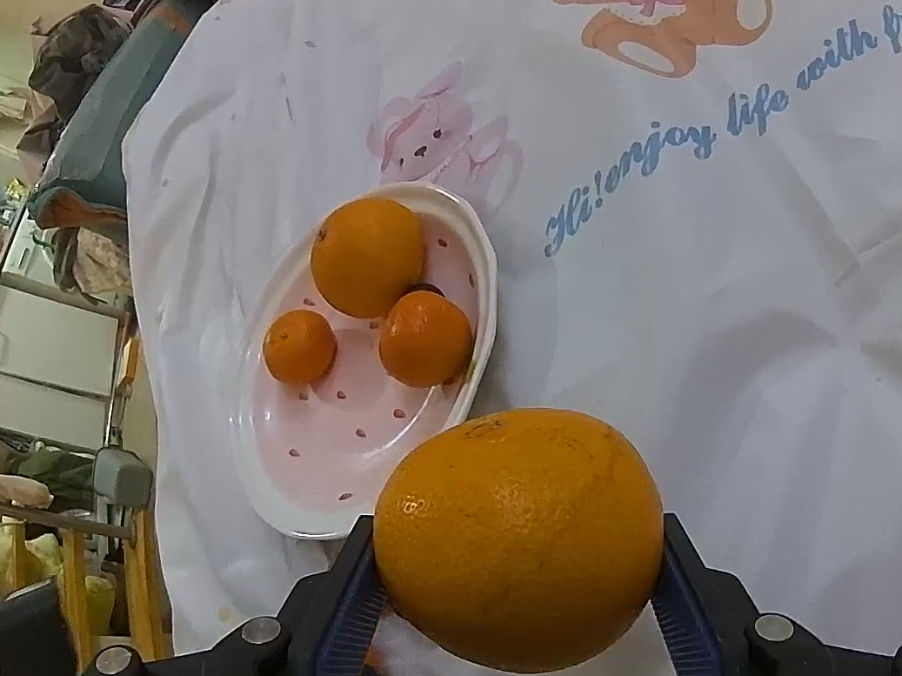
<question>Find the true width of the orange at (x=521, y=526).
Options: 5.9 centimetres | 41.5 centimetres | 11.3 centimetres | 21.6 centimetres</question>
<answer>5.9 centimetres</answer>
